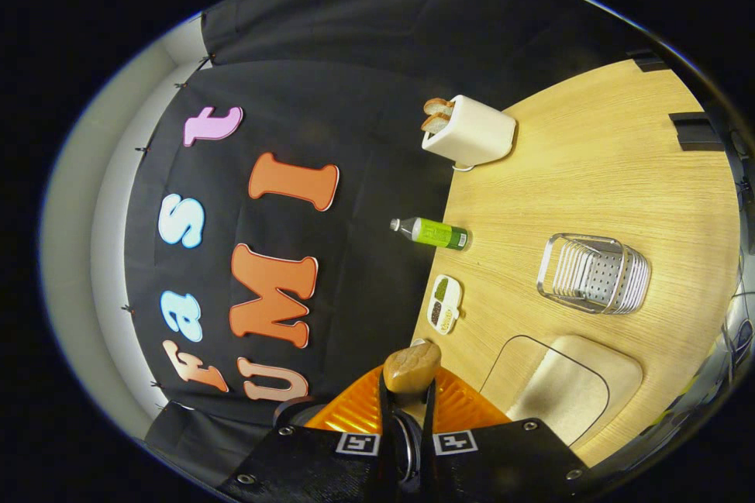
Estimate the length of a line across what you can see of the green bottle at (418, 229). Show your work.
Actual size ≈ 18.6 cm
Opposite edges: (391, 223), (467, 242)
Size in the image = sqrt((467 - 391)^2 + (242 - 223)^2) = 78 px
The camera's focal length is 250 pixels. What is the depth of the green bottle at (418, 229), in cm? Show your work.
Distance from the camera = focal length * actual size / size in the image = 250 * 18.6 / 78 = 59.6 cm
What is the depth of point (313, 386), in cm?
78.6
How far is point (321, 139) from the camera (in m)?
0.67
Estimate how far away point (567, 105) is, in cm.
27.7
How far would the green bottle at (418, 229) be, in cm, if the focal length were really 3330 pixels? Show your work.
Distance from the camera = focal length * actual size / size in the image = 3330 * 18.6 / 78 = 794.1 cm
